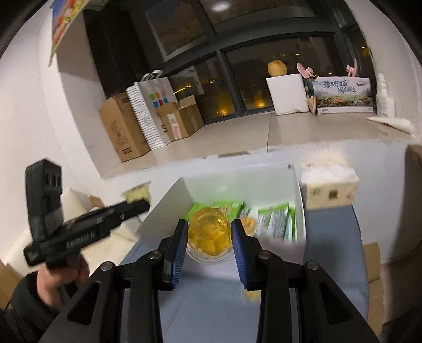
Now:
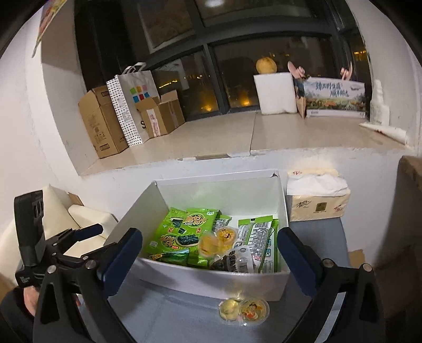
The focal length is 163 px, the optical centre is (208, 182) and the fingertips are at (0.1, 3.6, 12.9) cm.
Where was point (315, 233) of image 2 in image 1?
[329, 220]
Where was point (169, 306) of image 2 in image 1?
[194, 292]
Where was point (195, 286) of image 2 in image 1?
[220, 271]
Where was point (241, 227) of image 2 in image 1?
[260, 216]
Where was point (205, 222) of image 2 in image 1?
[231, 212]
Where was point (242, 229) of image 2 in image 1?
[262, 218]
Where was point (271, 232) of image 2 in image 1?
[288, 218]
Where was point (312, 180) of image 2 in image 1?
[324, 169]
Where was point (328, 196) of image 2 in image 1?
[338, 184]
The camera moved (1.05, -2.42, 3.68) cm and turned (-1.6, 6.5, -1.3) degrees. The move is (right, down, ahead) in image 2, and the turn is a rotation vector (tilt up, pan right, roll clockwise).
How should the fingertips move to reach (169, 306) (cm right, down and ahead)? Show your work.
Same point in image 1: (194, 292)
Lens distortion: too large to triangulate
Depth ≈ 22.2 cm
Right of the camera ≈ -6.9 cm
Down from the camera ≈ 22.2 cm
Offset = (right, down, depth) - fingertips = (-6.9, 22.2, 22.2) - (0.1, 3.6, 12.9) = (-7.0, 18.6, 9.3) cm
Between the fingers? no
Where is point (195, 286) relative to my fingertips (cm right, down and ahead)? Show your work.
Same point in image 1: (220, 271)
Lens distortion: too large to triangulate
Depth ≈ 19.5 cm
Right of the camera ≈ -1.7 cm
Down from the camera ≈ 14.7 cm
Offset = (right, down, depth) - fingertips = (-1.7, 14.7, 19.5) - (0.1, 3.6, 12.9) = (-1.8, 11.1, 6.6) cm
Between the fingers? no
